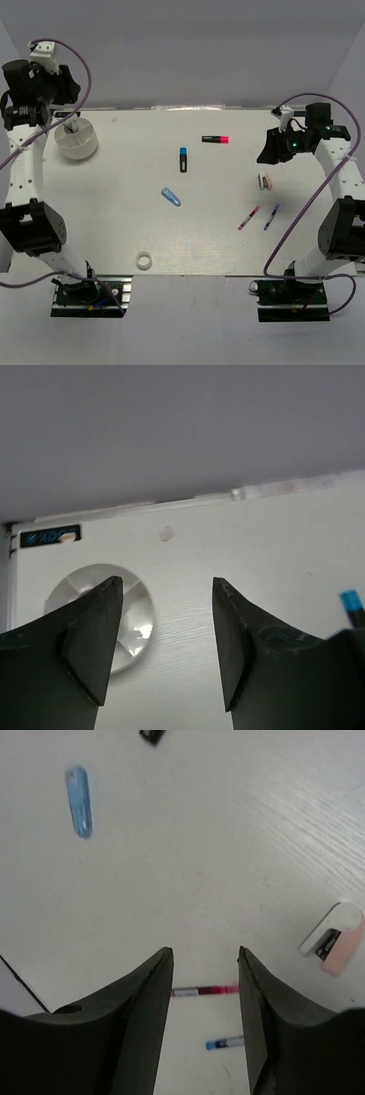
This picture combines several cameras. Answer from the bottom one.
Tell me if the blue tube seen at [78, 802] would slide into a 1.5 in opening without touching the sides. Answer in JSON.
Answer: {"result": true}
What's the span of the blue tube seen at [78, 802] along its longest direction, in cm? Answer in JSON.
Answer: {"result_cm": 8.9}
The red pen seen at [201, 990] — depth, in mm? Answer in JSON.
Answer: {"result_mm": 346}
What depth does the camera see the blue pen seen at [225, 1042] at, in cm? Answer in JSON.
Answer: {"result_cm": 34.1}
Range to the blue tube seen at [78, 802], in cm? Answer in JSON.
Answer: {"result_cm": 37.5}
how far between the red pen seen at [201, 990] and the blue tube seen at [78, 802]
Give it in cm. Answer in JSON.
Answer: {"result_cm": 27.5}
